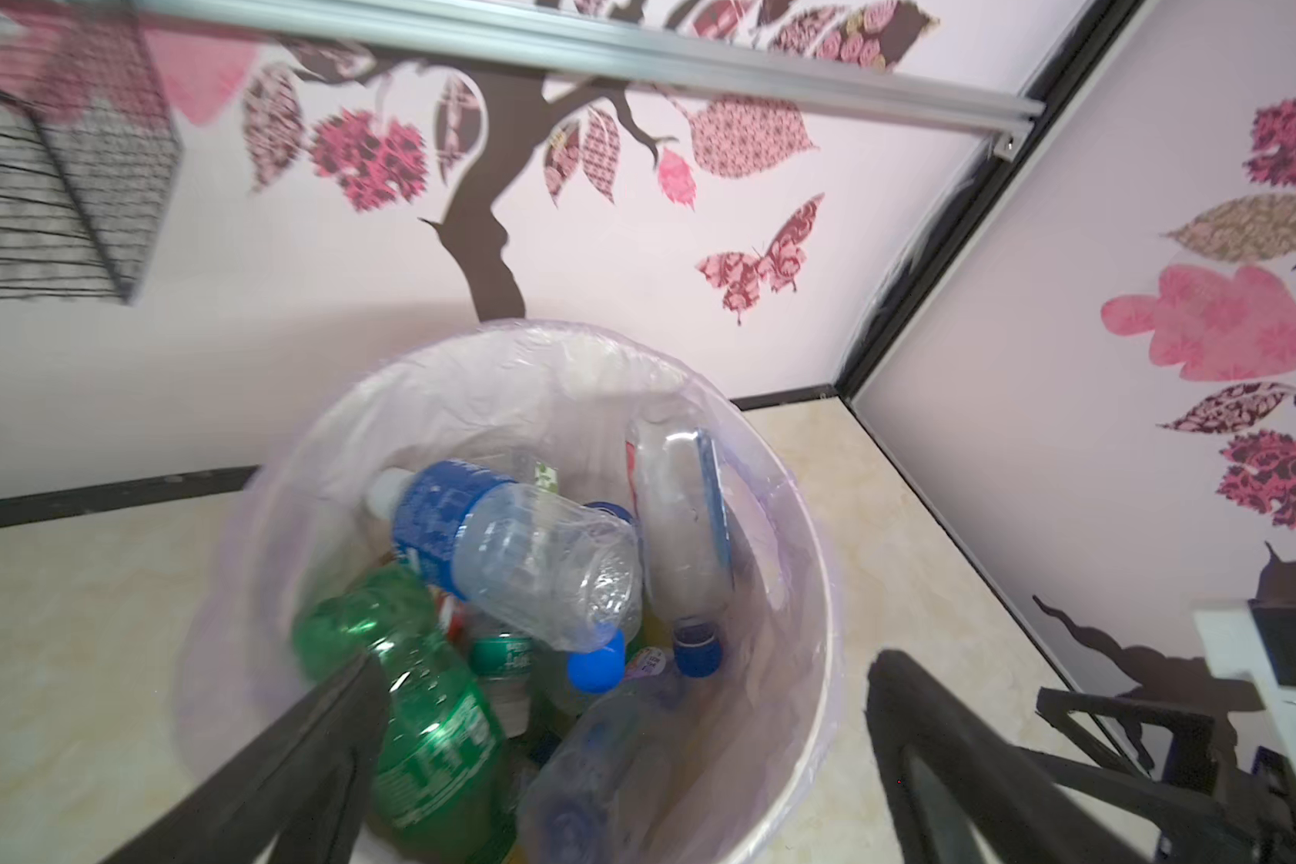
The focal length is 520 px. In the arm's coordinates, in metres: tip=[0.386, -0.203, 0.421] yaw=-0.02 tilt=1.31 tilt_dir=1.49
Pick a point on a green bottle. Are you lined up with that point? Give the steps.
Green bottle: pixel (425, 720)
Going straight down, the gripper lands: below the image
Gap right in the image ≈ -0.051 m
Gap up in the image ≈ 0.046 m
Image right, in the arm's axes = (cos(yaw), sin(yaw)) = (cos(-0.02), sin(-0.02)) = (1.000, -0.020)
Image up, in the arm's axes = (-sin(yaw), cos(yaw)) = (0.020, 1.000)
Move = gap right * image right + gap up * image up = -0.051 * (1.000, -0.020) + 0.046 * (0.020, 1.000) = (-0.050, 0.047) m
New position = tip + move = (0.386, -0.203) + (-0.050, 0.047) = (0.336, -0.156) m
Distance to move = sqrt((-0.050)^2 + 0.047^2) = 0.069 m
Lined up (within 0.02 m)? 0.069 >= 0.02, so no
